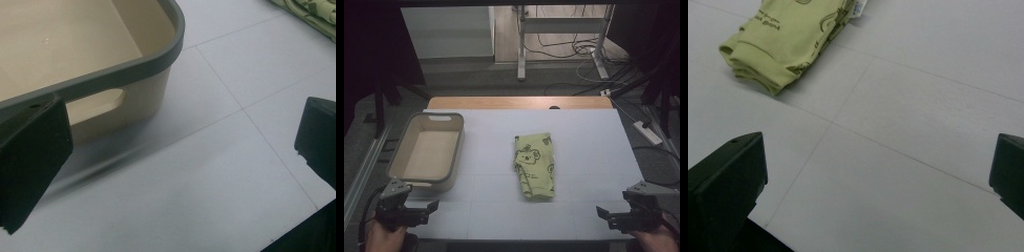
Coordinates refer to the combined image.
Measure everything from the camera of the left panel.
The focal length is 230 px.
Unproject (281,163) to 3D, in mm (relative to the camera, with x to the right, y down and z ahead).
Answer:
(102, 33, 204)

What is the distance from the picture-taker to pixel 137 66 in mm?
130

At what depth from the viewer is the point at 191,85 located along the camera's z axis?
0.233 m

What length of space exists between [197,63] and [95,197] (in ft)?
0.552

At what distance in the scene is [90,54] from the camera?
0.240 m

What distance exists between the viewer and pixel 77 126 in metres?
0.158

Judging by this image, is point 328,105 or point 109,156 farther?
point 109,156

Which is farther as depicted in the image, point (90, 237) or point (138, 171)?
point (138, 171)

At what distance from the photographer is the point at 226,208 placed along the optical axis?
0.598 feet

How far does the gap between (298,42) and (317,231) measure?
21.2 centimetres

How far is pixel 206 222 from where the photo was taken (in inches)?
6.94

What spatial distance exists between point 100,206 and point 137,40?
16.9 centimetres

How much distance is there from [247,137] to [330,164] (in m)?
0.138

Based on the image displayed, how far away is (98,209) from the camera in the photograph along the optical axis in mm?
174

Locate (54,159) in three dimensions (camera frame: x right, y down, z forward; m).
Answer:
(-0.039, 0.011, 0.078)

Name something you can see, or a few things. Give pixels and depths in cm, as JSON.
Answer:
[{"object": "bin", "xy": [56, 58], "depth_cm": 23.5}]

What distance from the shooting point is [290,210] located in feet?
0.609

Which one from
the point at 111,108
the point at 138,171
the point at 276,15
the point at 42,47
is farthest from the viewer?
the point at 276,15
